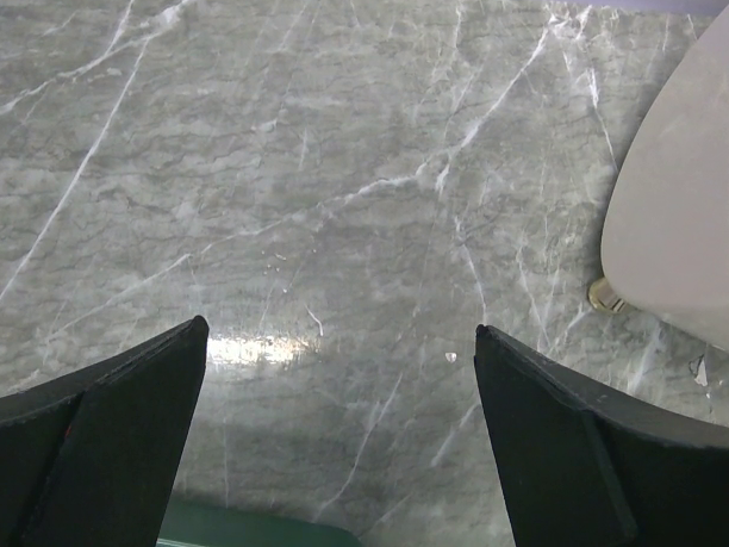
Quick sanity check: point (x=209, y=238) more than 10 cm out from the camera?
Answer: yes
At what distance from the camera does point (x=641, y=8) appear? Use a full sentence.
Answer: The camera sees point (x=641, y=8) at a depth of 37.3 cm.
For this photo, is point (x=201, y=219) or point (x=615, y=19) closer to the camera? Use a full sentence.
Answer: Comparing point (x=201, y=219) and point (x=615, y=19), the smaller distance from the camera belongs to point (x=201, y=219).
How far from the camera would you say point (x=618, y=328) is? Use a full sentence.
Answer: The image puts point (x=618, y=328) at a depth of 31.6 cm.
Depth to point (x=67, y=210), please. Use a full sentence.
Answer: Point (x=67, y=210) sits 28.3 cm from the camera.
